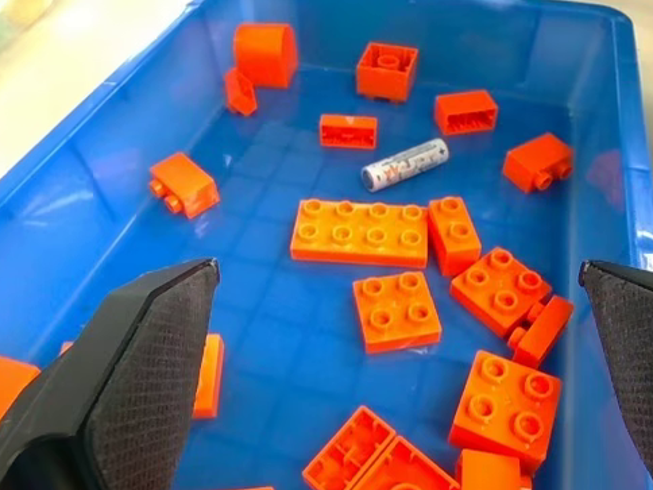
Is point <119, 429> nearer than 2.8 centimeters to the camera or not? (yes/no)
no

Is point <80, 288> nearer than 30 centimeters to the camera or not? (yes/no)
yes

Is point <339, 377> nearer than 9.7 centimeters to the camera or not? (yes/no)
no

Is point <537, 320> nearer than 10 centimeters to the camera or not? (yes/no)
no

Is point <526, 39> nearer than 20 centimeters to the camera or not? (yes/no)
no

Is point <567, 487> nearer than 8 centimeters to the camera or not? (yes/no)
no

